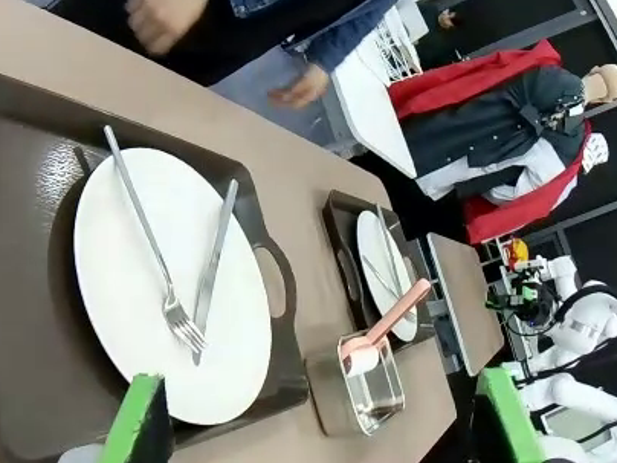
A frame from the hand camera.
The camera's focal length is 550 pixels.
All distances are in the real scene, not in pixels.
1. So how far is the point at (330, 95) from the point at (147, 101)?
85.0 centimetres
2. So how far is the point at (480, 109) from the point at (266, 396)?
171.2 centimetres
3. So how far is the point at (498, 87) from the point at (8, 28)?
189.7 centimetres
